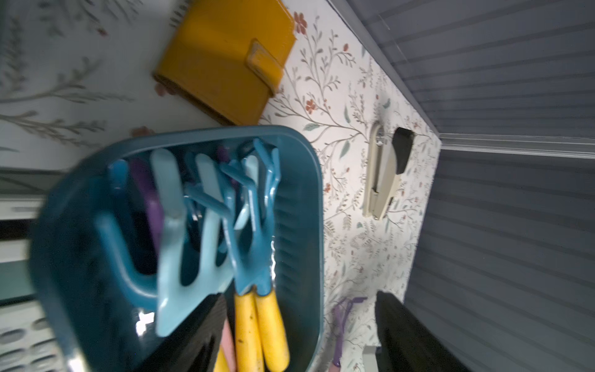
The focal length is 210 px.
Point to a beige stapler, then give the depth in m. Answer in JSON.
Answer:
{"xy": [383, 180], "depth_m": 0.341}

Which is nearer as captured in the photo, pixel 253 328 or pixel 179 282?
pixel 179 282

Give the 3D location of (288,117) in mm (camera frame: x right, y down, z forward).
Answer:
(-9, -68, 223)

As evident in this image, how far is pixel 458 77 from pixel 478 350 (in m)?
0.655

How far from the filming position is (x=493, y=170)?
589 mm

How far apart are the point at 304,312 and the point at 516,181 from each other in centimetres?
67.6

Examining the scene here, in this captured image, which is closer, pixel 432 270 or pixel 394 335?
pixel 394 335

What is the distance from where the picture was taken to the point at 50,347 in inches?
4.69

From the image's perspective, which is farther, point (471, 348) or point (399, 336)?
point (471, 348)

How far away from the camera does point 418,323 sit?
0.073m

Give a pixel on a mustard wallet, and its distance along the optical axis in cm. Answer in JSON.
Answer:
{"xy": [225, 58], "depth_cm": 15.1}

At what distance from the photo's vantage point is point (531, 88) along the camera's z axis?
35.4cm

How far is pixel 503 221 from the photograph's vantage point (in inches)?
22.06

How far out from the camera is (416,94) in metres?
0.468

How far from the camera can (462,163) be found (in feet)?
2.102

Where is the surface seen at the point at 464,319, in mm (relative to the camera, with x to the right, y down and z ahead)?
(474, 354, 587)

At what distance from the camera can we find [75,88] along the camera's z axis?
4.64 inches

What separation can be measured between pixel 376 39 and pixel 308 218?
0.308 m

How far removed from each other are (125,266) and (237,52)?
0.494ft
